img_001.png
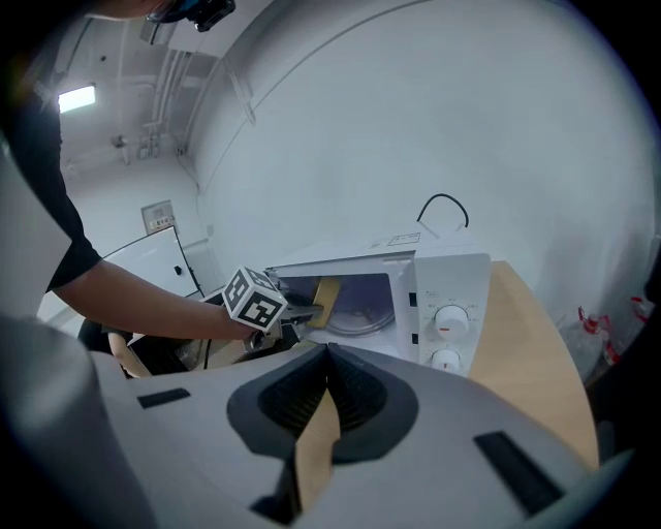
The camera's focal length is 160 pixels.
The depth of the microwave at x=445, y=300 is 14.5 centimetres.
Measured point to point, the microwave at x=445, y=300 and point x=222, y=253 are 239.5 centimetres apart.
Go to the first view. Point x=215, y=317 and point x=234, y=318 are 5.8 centimetres apart.
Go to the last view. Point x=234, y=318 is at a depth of 19.7 centimetres.
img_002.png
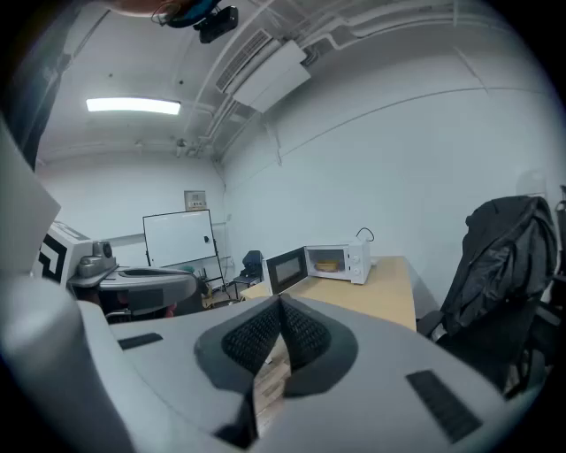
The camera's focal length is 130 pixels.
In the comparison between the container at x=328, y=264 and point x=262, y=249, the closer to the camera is the container at x=328, y=264.
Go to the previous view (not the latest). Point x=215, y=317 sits 21.8 centimetres from the camera.
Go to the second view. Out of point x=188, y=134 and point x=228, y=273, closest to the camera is point x=188, y=134.
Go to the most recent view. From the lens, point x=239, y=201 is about 242.6 centimetres away.
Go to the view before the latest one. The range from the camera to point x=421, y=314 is 16.7 centimetres.
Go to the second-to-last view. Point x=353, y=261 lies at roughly 22.9 centimetres from the camera.
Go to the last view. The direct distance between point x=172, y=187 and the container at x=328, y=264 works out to 293.8 centimetres.
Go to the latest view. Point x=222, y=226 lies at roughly 272.5 centimetres from the camera.
